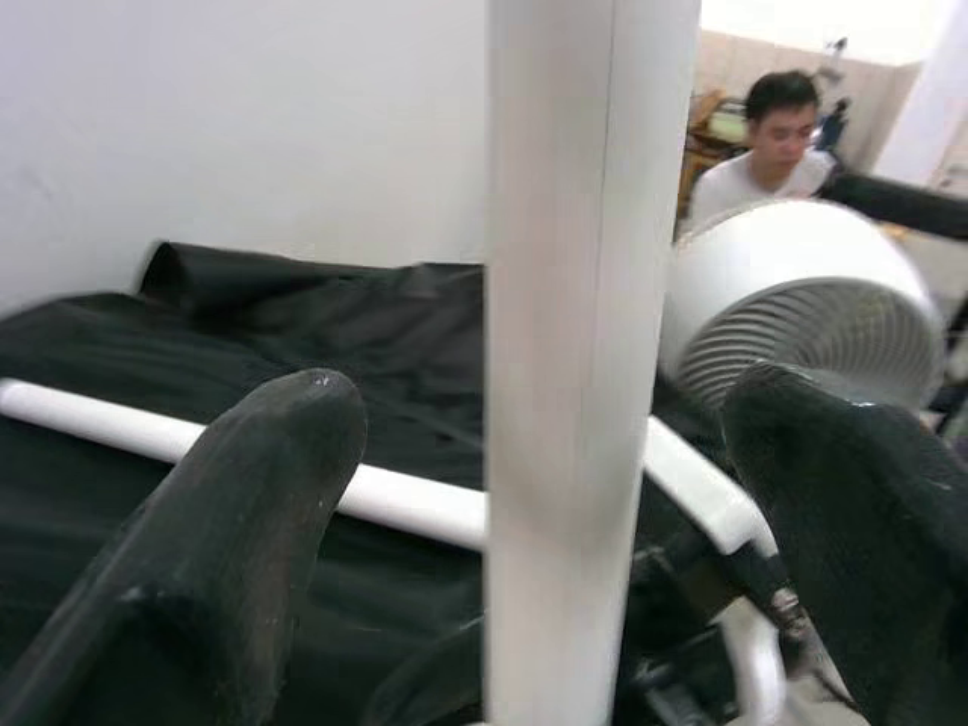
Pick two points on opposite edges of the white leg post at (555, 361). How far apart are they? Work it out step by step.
Actual size ~ 2.5 cm
Opposite edges: (489, 361), (654, 363)
Size in the image = sqrt((654 - 489)**2 + (363 - 361)**2) = 165 px
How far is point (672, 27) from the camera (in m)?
0.073
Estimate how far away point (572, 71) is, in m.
0.073
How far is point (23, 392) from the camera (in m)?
0.400
